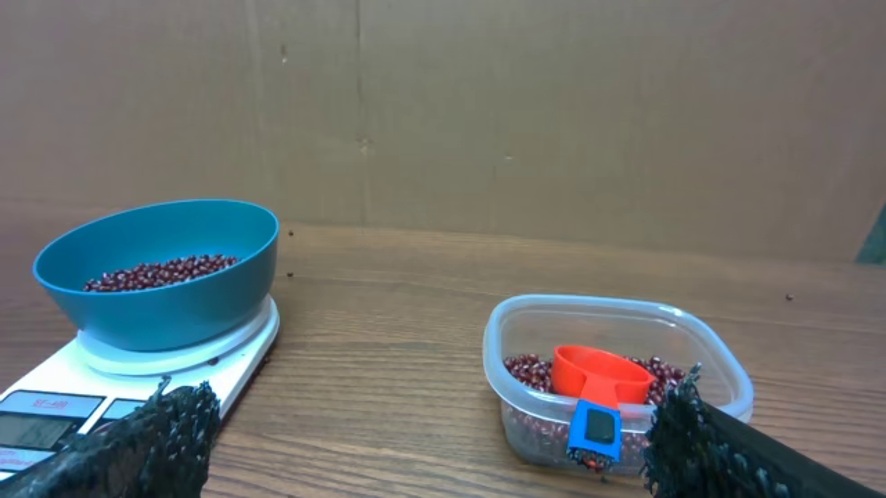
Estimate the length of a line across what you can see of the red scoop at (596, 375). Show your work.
True size ≈ 5.8 cm
Endpoints: (552, 363), (646, 390)
Apparent size = √((646 - 552)² + (390 - 363)²) = 98 px
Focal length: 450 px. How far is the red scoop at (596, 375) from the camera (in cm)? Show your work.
Depth = focal length · true size / apparent size = 450 · 5.8 / 98 = 26.6 cm
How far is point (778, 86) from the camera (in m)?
0.51
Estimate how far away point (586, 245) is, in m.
0.60
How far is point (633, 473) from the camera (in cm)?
28.0
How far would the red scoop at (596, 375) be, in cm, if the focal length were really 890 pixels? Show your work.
Depth = focal length · true size / apparent size = 890 · 5.8 / 98 = 52.7 cm
